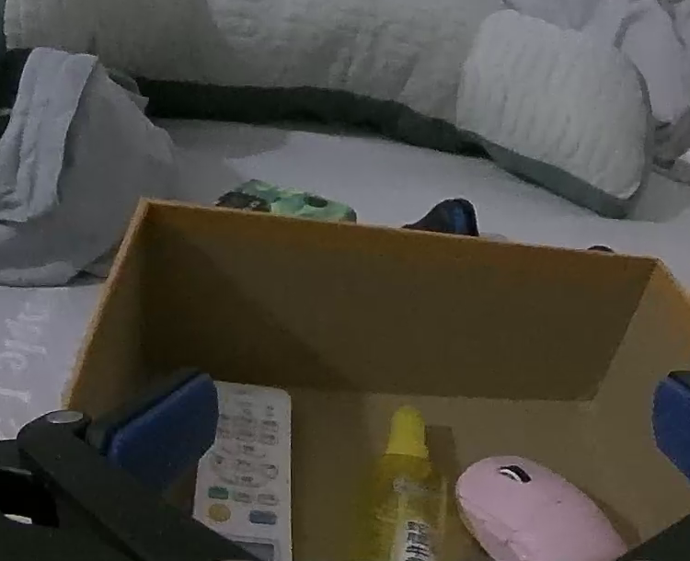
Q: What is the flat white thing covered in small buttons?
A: It is a remote control.
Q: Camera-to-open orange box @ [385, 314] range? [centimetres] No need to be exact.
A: 36 centimetres
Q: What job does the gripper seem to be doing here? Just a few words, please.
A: Sorting items in a box
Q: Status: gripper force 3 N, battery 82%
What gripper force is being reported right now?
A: The reported gripper force is 3 N.
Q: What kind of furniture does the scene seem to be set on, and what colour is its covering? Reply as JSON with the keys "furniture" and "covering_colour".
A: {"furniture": "bed", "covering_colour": "white"}
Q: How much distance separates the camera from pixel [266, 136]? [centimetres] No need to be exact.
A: 74 centimetres
